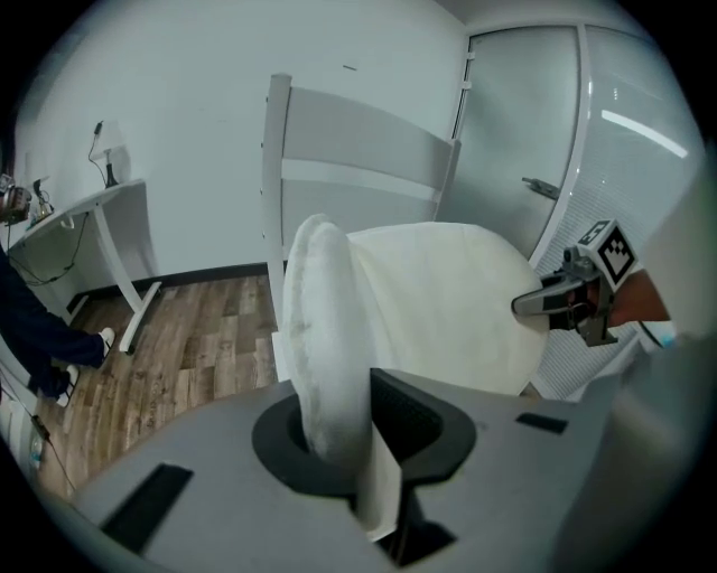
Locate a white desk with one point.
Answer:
(95, 199)

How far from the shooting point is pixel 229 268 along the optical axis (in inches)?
42.38

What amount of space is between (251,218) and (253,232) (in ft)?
0.322

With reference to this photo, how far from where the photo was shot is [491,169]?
2.945 feet

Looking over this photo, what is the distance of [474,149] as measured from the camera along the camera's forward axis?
0.951 m

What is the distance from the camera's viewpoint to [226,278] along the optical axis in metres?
1.102

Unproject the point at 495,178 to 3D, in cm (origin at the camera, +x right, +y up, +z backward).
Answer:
(98.1, 77.3, -89.1)

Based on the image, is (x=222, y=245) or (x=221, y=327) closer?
(x=221, y=327)

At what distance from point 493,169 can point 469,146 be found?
304 mm

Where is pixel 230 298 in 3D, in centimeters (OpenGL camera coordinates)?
(-85.7, -8.3, -96.9)

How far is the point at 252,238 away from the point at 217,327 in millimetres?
634

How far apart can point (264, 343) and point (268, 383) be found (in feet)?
0.721

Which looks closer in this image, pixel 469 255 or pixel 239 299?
pixel 469 255

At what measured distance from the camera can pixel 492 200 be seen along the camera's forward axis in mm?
964

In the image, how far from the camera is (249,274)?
3.837 ft

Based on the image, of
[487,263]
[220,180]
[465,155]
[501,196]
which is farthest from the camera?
[465,155]

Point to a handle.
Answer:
[540, 187]

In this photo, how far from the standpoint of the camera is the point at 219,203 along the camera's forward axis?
811mm

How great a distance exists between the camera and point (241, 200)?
0.870 metres

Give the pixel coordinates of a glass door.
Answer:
(515, 134)
